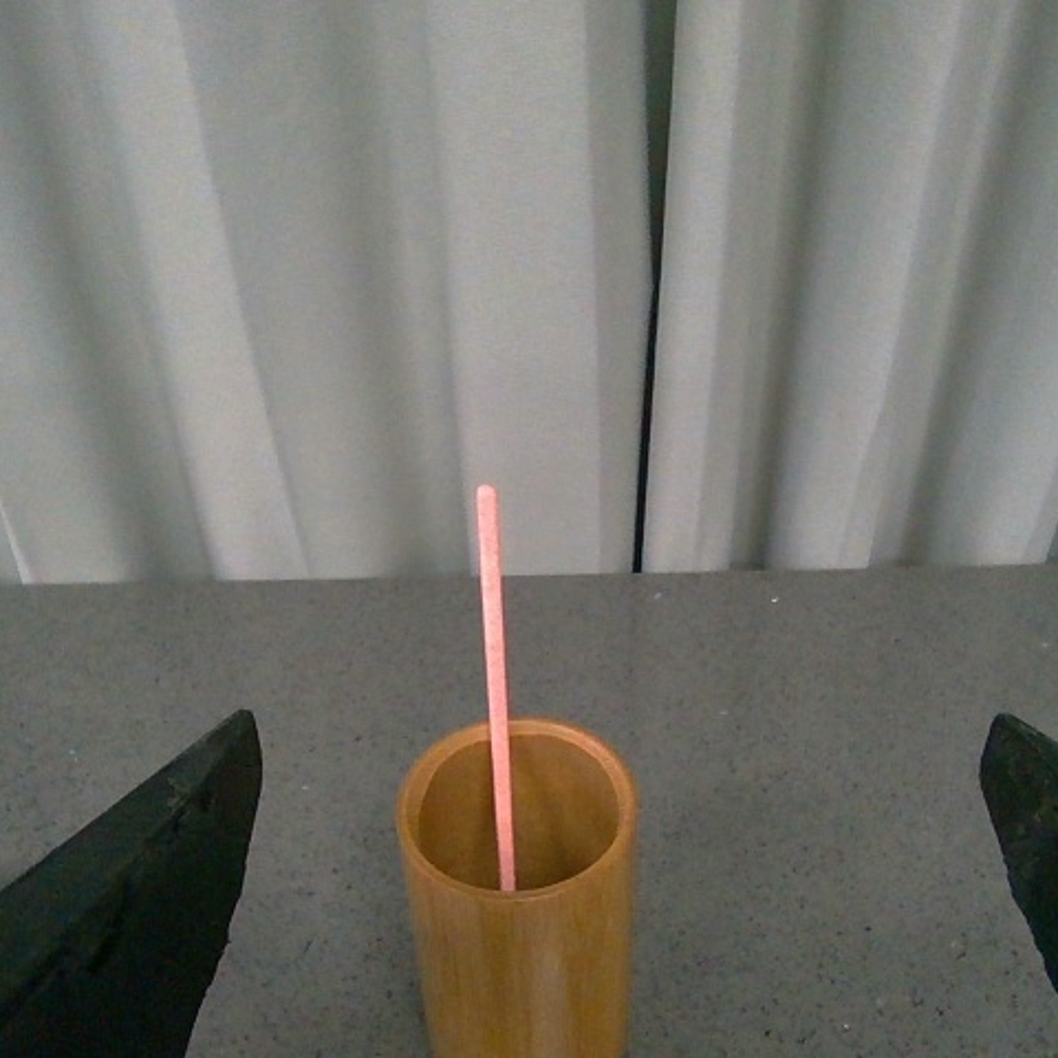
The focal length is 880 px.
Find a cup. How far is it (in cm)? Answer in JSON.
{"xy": [523, 970], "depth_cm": 27.4}
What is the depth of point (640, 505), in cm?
65.4
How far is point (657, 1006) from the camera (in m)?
0.362
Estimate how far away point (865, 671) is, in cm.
55.2
